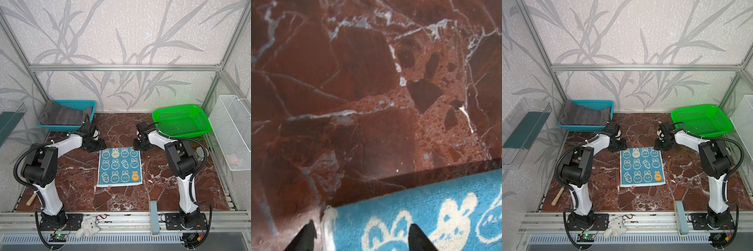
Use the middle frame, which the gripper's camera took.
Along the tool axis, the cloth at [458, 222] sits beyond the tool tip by 34 millimetres.
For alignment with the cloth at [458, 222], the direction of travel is right.
